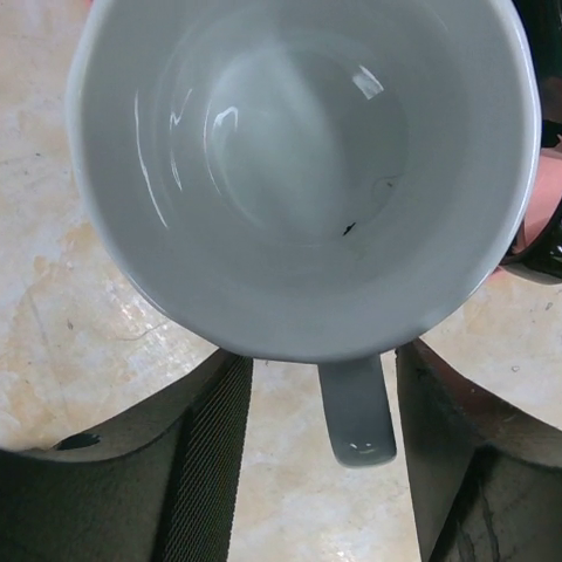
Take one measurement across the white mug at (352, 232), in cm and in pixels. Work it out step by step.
True span ≈ 7.8 cm
Endpoints: (98, 232), (515, 232)
Span in the image = 515 - 98 = 417 px
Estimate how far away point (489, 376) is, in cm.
20.6
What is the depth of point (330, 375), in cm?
11.0
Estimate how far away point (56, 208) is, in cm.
18.5
